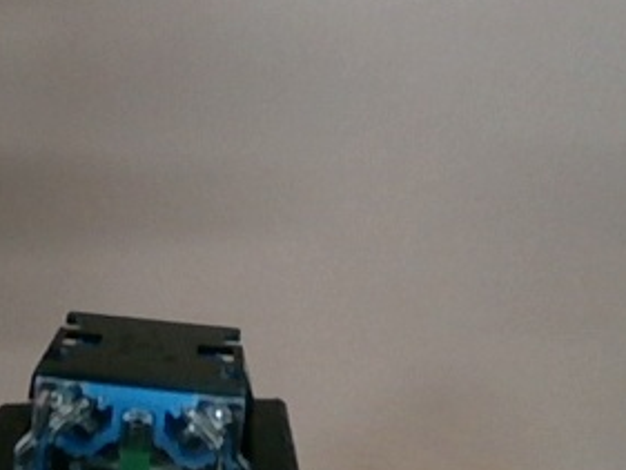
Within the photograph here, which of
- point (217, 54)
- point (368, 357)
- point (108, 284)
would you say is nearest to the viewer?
point (217, 54)

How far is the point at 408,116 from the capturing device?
34.1 cm

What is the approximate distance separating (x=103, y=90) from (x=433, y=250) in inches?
5.84

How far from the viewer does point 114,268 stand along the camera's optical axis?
0.342 metres

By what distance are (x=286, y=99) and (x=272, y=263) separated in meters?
0.068

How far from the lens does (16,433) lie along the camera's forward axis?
145mm

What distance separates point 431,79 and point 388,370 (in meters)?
0.126

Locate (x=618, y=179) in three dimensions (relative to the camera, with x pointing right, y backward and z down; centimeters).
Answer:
(12.2, -36.7, -2.4)

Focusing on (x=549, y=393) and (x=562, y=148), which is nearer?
(x=562, y=148)

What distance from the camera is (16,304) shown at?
340 millimetres

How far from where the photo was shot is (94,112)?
318mm

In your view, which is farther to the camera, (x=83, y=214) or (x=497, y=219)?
(x=497, y=219)

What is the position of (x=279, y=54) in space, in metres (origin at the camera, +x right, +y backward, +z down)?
(-0.013, -0.323, -0.068)

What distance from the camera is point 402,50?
13.02 inches

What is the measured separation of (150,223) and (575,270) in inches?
6.99

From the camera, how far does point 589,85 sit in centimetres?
34.9

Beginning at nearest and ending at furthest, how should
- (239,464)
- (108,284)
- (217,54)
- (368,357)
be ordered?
(239,464) < (217,54) < (108,284) < (368,357)

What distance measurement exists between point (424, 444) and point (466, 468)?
2.4 centimetres

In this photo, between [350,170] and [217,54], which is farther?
[350,170]

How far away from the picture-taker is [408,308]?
1.220ft

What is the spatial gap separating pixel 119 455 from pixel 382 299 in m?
0.235

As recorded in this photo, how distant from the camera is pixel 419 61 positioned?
33.4cm

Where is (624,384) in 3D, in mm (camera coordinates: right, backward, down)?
(133, -403, 63)
